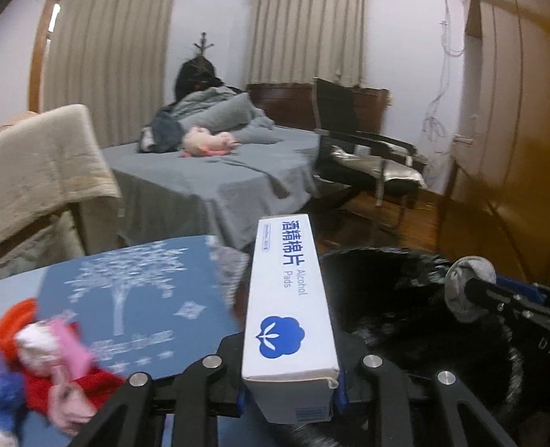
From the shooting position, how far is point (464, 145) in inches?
46.67

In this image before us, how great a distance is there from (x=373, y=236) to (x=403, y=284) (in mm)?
872

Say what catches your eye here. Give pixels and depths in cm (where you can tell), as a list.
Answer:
- beige blanket [28, 169]
- black bin [413, 299]: 33.1 cm
- counter [138, 299]: 27.9 cm

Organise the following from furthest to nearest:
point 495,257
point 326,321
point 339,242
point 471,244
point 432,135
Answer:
point 432,135 → point 339,242 → point 471,244 → point 495,257 → point 326,321

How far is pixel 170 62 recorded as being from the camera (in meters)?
2.30

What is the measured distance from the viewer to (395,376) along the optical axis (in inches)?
2.31

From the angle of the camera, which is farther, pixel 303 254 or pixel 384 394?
pixel 303 254

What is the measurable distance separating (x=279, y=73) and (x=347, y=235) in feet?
7.11

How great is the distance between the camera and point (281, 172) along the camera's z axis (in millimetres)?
1118

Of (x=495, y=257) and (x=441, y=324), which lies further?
(x=495, y=257)

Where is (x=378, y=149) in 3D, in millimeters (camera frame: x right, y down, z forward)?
(444, -334, 991)

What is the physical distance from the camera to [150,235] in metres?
1.12

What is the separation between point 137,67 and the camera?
1977 millimetres

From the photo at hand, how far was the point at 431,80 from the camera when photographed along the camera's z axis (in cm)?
172.0

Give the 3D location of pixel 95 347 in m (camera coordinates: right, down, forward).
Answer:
(-0.208, 0.132, 0.200)

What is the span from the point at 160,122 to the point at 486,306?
72.59 inches

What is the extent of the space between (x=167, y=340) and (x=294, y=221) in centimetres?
19.8

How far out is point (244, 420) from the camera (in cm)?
15.8
